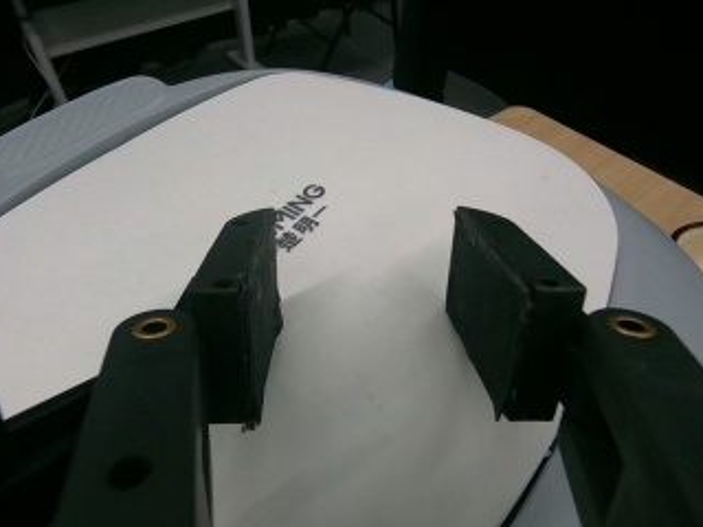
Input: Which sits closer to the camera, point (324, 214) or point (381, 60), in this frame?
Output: point (324, 214)
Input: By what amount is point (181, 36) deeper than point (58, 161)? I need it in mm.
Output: 1872
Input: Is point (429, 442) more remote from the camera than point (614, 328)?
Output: yes
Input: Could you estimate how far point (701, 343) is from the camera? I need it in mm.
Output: 113
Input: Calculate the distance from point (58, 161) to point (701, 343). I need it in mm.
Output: 185
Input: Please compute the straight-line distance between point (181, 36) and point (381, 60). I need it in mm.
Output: 873
